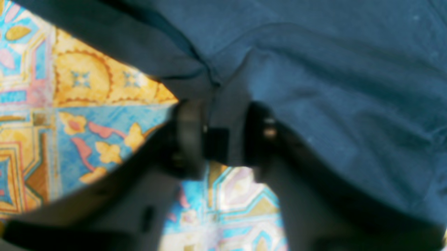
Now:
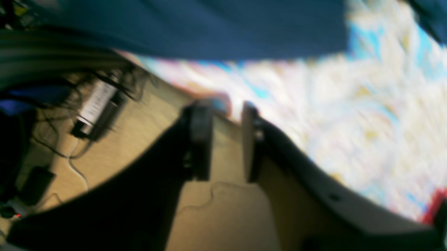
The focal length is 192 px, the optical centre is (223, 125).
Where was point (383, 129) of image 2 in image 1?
out of view
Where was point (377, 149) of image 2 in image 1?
out of view
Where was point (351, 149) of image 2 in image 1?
out of view
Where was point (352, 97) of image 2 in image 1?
out of view
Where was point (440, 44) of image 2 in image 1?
out of view
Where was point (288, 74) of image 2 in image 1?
out of view
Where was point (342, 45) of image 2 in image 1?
out of view
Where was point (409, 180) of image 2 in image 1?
out of view
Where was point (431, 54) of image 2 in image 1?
out of view
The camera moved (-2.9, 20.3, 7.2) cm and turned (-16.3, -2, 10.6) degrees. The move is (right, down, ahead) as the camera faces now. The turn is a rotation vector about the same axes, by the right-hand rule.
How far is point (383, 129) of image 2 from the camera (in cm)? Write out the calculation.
Match in image 1: out of view, so can't triangulate
Depth: about 15.8 cm
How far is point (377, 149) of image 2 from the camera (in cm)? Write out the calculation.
Match in image 1: out of view, so can't triangulate
Depth: about 16.4 cm
